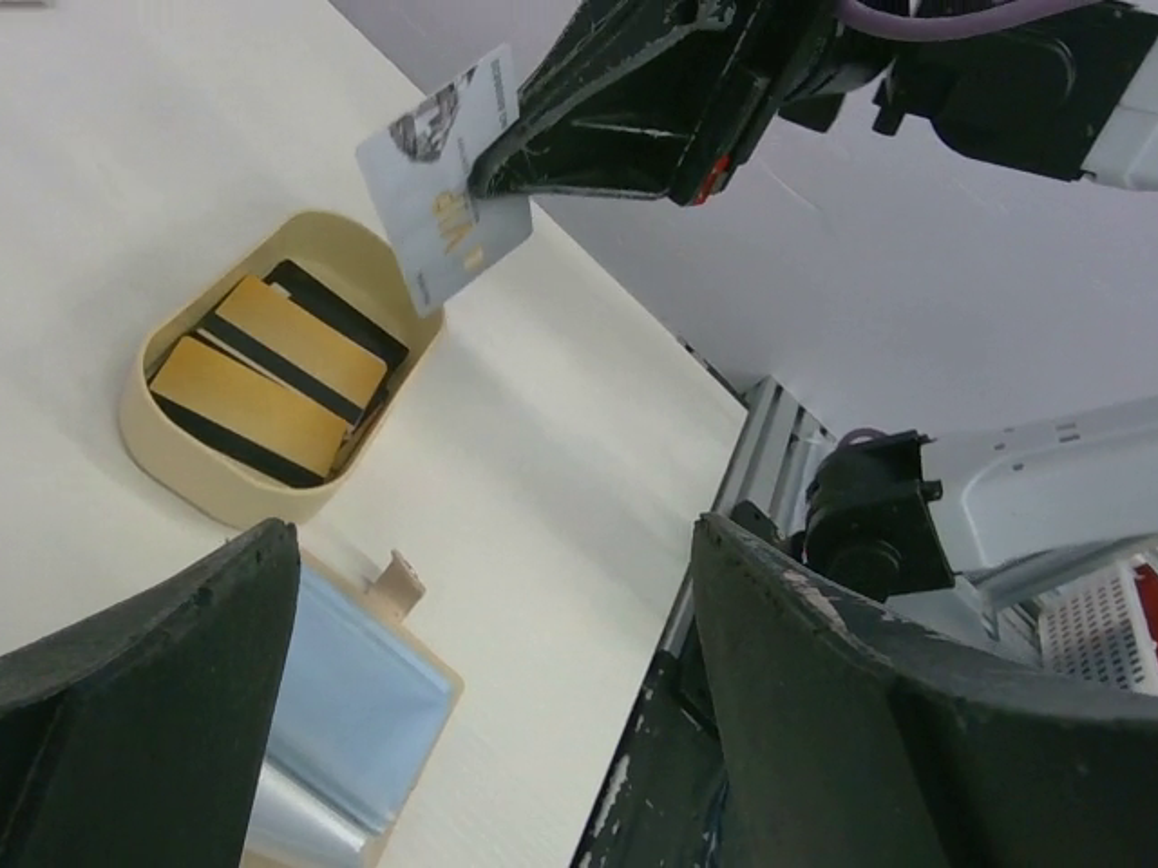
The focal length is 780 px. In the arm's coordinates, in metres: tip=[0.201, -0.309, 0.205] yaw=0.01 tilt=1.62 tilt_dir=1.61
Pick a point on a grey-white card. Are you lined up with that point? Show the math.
Grey-white card: at (449, 230)
Going straight down, the gripper lands at: (200, 813)
Offset right in the image ≈ -0.003 m
Offset up in the image ≈ 0.133 m
Image right, in the arm's axes = (cos(yaw), sin(yaw)) = (cos(0.01), sin(0.01)) = (1.000, 0.010)
Image up, in the arm's axes = (-sin(yaw), cos(yaw)) = (-0.010, 1.000)
Move = offset right · image right + offset up · image up = -0.003 · (1.000, 0.010) + 0.133 · (-0.010, 1.000) = (-0.004, 0.133) m
Target = tip + move = (0.201, -0.309) + (-0.004, 0.133) = (0.197, -0.176) m
Distance to move = √((-0.004)² + 0.133²) = 0.133 m
Lined up (within 0.02 m)? 0.133 ≥ 0.02, so no
